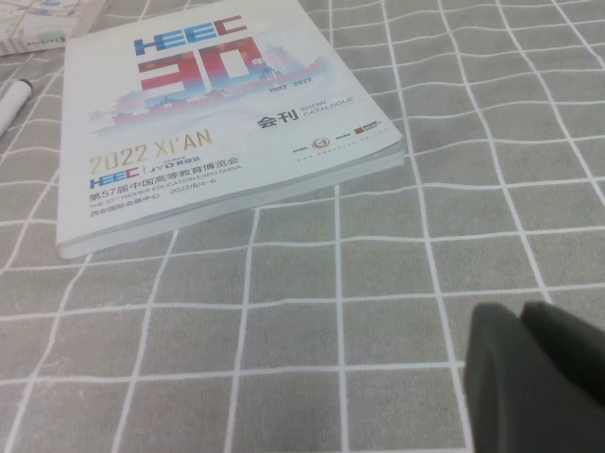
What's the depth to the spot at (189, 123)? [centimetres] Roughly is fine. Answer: That's 39 centimeters.
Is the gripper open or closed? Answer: Can't tell; only a dark part shows.
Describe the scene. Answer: A thick white catalogue with colourful HEEC 30 lettering lies on a grey cloth with a white grid pattern. Part of another printed item and a white, pen-like object are at the left edge. A dark, blurry shape, probably part of the gripper, is in the lower right corner.
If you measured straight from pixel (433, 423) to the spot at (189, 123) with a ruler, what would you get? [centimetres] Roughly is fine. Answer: Somewhere around 26 centimeters.
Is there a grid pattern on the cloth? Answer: Yes, white lines on grey.
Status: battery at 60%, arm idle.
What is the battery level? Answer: The battery is at 60%.
